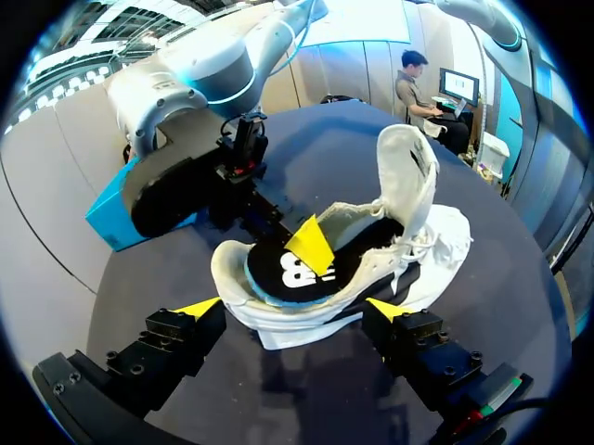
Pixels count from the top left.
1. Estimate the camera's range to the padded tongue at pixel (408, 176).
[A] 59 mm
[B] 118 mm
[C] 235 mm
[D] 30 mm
[B]
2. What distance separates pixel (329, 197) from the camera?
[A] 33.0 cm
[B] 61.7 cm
[A]
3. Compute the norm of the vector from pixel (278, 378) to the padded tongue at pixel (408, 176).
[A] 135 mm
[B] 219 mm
[B]
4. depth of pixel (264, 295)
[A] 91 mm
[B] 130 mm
[B]
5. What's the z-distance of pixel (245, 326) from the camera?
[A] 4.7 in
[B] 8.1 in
[B]
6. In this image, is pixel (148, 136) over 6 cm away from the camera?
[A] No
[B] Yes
[B]
